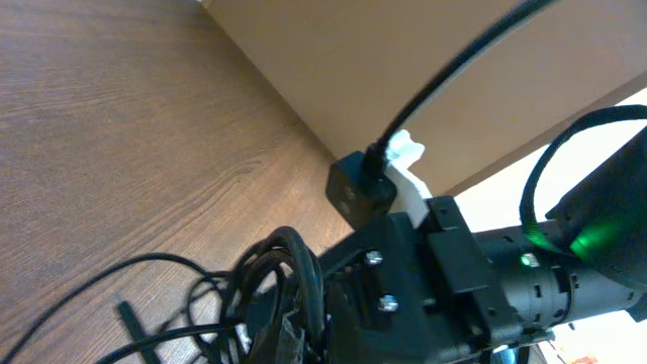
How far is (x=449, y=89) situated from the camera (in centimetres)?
81.8

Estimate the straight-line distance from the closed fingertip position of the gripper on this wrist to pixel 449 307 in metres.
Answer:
0.066

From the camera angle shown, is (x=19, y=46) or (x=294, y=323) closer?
(x=294, y=323)

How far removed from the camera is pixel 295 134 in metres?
0.812

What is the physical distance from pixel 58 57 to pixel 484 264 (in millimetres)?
475

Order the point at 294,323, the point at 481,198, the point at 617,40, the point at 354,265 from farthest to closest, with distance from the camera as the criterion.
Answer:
the point at 481,198 → the point at 617,40 → the point at 354,265 → the point at 294,323

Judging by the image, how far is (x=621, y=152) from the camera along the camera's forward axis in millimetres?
137

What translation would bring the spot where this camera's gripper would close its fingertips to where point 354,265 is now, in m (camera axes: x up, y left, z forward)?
(-0.005, -0.015, 0.058)

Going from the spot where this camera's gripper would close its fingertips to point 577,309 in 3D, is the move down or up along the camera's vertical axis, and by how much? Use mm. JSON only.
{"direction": "down", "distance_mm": 31}

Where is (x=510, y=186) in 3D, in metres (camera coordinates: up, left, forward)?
(-0.011, -0.502, 0.882)

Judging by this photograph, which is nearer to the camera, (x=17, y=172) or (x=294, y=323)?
(x=294, y=323)

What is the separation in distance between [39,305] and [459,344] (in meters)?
0.270

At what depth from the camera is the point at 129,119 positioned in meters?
0.401

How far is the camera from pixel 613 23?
70.6 cm

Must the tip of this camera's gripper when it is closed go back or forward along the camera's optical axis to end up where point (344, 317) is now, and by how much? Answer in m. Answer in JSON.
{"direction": "back", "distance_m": 0.024}

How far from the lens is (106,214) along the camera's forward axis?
0.304 meters

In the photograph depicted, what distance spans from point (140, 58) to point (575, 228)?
0.567 m

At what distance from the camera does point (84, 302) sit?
0.248 m

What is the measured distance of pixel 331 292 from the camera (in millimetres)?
84

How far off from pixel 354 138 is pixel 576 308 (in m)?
0.773

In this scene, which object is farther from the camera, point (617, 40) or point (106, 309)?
point (617, 40)

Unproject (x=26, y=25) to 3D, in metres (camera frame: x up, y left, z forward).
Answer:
(0.175, 0.333, 0.364)

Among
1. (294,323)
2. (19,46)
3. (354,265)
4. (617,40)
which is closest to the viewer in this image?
(294,323)

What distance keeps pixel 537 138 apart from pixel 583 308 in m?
0.782

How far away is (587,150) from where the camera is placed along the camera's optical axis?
0.751m

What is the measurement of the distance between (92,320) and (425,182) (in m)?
0.816

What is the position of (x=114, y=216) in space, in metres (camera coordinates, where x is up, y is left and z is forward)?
(-0.032, 0.199, 0.309)
